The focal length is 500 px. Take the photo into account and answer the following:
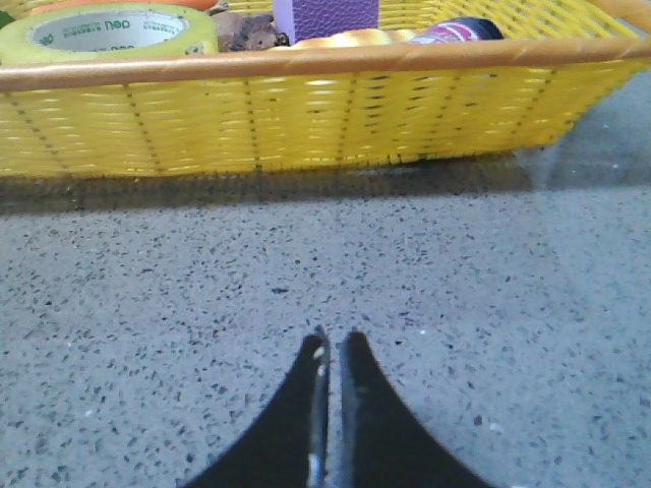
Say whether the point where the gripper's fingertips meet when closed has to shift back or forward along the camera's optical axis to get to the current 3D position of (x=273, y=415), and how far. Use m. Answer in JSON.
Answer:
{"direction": "back", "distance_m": 0.037}

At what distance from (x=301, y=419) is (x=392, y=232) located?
0.492 ft

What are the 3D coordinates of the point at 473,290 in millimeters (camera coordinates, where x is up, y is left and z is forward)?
(-22, -56, 194)

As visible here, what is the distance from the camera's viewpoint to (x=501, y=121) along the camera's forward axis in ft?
0.75

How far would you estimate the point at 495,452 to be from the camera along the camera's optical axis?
0.472ft

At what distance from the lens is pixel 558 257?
210 mm

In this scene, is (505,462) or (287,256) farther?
(287,256)

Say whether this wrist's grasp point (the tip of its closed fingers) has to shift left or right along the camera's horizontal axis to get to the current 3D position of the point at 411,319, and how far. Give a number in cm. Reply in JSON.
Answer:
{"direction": "right", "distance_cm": 2.9}

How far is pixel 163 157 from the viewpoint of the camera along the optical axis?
0.23 meters

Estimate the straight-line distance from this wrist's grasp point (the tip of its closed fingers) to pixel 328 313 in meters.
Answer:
0.07

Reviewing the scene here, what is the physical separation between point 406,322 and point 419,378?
2.4 cm

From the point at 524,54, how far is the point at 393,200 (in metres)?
0.09

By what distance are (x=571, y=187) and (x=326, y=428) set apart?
0.691ft

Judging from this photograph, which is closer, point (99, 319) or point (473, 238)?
point (99, 319)

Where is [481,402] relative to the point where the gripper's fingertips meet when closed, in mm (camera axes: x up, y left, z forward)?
(-21, -47, 39)

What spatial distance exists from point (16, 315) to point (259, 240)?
9.4cm

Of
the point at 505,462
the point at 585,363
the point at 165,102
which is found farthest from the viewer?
the point at 165,102

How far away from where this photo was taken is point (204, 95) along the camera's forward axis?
196 mm

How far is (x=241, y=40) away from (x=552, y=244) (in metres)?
0.24

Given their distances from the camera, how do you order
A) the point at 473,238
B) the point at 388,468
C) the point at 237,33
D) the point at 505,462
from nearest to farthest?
the point at 388,468, the point at 505,462, the point at 473,238, the point at 237,33

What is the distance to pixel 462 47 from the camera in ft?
0.62

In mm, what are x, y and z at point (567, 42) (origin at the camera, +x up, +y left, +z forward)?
(73, -91, 192)

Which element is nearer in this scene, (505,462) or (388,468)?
(388,468)

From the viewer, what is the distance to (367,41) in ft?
0.94

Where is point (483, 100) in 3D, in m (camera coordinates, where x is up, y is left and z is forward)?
(0.057, -0.066, 0.213)

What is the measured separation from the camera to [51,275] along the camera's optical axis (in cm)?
20.0

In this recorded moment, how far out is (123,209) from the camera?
0.23 meters
